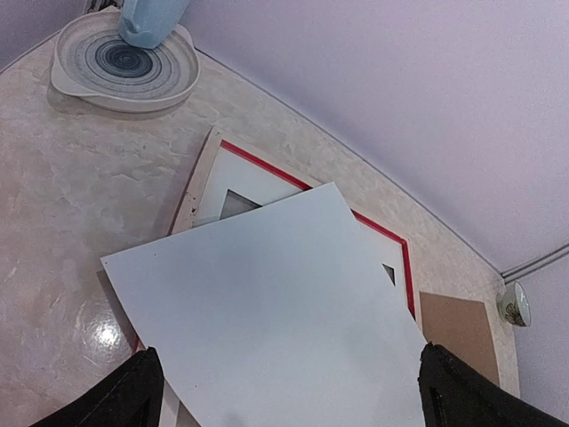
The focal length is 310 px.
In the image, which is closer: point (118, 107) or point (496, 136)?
point (118, 107)

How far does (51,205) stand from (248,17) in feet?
1.179

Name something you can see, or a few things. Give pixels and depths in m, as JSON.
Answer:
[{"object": "white cardboard mat", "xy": [241, 178], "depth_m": 0.333}]

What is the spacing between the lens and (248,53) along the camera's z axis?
0.437m

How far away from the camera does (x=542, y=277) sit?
0.693m

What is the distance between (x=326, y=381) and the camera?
0.275 m

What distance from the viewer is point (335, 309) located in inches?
12.65

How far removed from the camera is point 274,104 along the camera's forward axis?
45.6 centimetres

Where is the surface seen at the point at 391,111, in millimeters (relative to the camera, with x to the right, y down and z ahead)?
(175, -168, 479)

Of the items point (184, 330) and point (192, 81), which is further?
point (192, 81)

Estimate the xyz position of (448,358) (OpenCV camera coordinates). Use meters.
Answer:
(0.048, 0.043, 0.078)

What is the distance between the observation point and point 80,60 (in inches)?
10.68

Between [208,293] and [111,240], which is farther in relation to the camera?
[208,293]

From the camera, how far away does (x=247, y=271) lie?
0.286 meters

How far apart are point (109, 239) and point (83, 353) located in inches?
3.69

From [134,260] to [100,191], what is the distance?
7.0cm

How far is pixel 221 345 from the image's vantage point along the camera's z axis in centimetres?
23.8

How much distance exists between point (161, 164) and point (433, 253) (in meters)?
0.476
